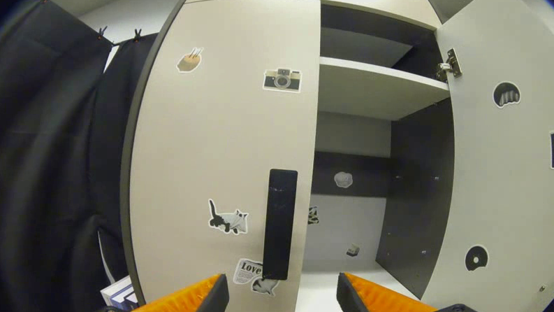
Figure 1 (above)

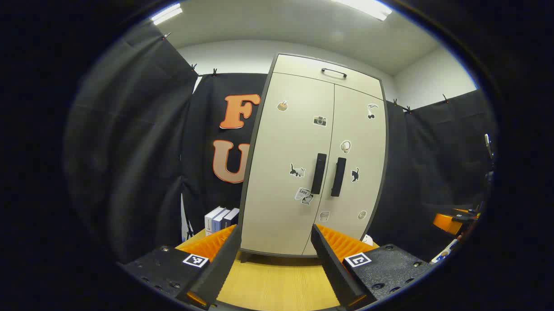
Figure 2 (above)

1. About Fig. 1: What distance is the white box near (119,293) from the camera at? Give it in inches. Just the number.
13.7
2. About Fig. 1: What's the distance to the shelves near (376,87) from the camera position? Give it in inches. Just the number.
14.2
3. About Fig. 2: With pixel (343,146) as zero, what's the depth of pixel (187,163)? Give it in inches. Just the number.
20.6
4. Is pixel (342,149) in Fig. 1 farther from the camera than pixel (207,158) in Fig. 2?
No
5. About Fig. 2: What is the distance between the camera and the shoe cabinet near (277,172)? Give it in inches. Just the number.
19.3
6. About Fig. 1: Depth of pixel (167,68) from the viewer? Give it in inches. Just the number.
11.8
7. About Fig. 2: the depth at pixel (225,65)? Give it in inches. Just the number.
44.2
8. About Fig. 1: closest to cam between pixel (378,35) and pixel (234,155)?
pixel (234,155)
